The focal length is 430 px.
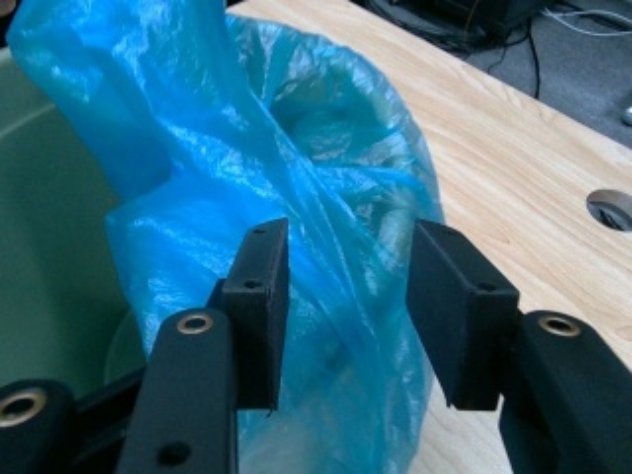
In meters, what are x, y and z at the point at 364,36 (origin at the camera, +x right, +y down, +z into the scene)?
(0.064, -0.266, 0.569)

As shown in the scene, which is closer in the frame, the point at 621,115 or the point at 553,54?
the point at 621,115

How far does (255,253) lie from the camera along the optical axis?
0.274ft

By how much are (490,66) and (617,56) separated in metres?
0.47

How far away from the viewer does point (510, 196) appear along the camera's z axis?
15.83 inches

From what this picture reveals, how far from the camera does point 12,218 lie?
0.22 meters

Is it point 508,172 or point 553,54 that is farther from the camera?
point 553,54

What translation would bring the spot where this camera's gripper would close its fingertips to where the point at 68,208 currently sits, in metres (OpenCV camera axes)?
(-0.152, -0.023, 0.135)

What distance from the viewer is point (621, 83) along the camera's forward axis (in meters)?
1.49

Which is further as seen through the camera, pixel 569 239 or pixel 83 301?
pixel 569 239

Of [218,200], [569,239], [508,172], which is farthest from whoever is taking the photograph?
[508,172]

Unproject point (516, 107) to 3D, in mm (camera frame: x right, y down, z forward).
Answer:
(222, -143, 478)

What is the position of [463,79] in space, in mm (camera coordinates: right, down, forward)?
(173, -185, 508)

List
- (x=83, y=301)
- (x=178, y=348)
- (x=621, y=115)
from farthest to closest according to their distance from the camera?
(x=621, y=115), (x=83, y=301), (x=178, y=348)

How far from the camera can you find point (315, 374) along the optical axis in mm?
120

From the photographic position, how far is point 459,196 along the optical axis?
40.3cm

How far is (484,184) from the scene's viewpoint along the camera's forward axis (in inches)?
16.19

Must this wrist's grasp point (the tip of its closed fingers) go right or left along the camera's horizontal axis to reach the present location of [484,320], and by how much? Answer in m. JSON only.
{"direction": "right", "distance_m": 0.022}

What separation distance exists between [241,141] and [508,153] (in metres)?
0.36

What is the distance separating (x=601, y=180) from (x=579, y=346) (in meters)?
0.42

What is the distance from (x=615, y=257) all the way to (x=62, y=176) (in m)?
0.41

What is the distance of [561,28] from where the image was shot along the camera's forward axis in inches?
66.63

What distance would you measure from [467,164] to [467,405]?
1.254ft

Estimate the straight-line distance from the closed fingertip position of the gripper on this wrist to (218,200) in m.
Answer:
0.05

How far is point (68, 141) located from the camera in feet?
0.77

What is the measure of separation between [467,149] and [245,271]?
41.1 cm

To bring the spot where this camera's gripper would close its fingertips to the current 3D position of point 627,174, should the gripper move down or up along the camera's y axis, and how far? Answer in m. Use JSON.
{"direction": "up", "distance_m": 0.066}
